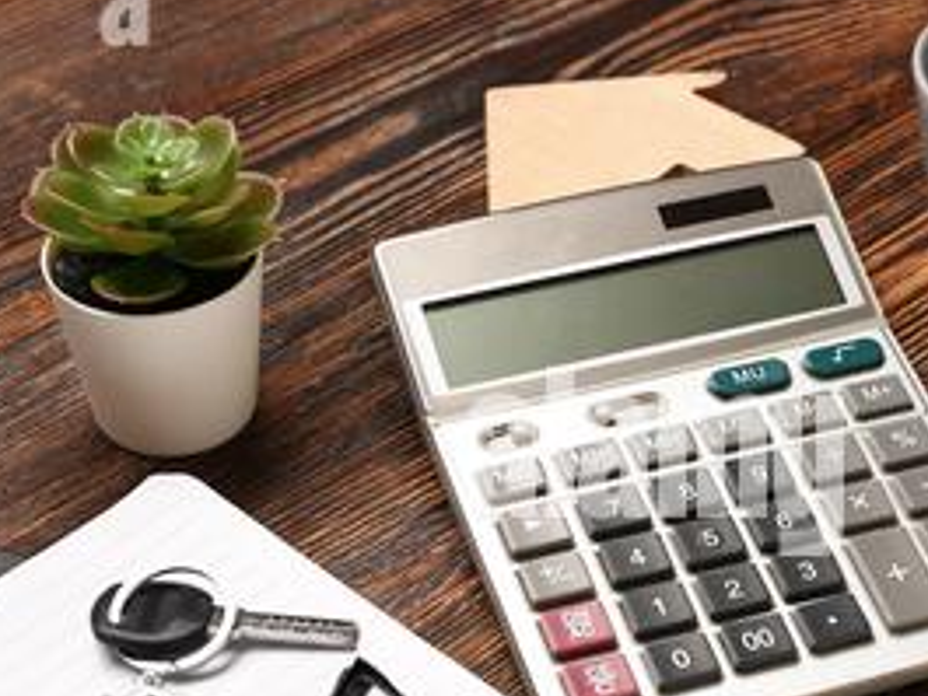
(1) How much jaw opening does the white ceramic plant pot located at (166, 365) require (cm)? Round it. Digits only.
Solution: 5
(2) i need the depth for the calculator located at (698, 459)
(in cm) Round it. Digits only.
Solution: 95
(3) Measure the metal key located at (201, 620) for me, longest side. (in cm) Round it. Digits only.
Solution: 7
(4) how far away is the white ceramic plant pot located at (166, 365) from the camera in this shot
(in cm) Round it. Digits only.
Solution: 93
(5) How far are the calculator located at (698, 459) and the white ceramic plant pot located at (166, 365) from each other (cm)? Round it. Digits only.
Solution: 15
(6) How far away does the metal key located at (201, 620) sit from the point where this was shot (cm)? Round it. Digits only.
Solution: 89
